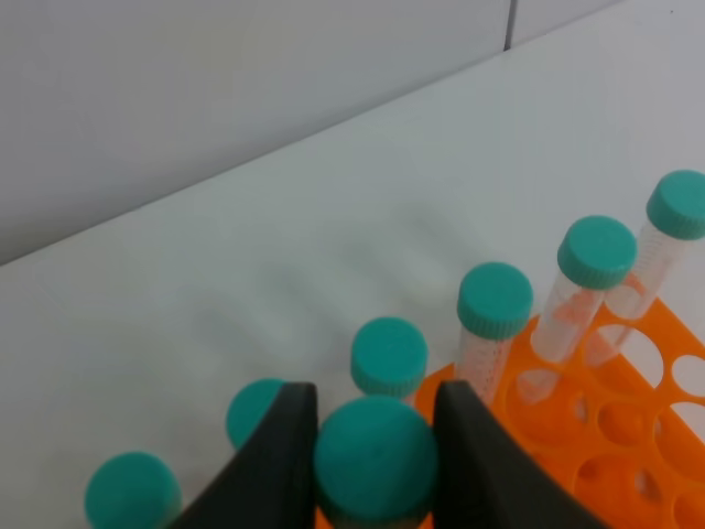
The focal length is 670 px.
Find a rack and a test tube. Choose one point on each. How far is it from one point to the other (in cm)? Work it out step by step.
Rack: pixel (616, 440), depth ≈ 24.0 cm
Test tube: pixel (375, 461), depth ≈ 10.2 cm
Gap in the image plane ≈ 9.5 cm
Depth gap = 24.0 - 10.2 = 13.8 cm
Total distance = sqrt(gap in the image plane^2 + depth gap^2) = sqrt(9.5^2 + 13.8^2) = 16.8 cm
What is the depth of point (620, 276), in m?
0.19
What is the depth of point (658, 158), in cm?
38.6
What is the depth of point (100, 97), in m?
0.33
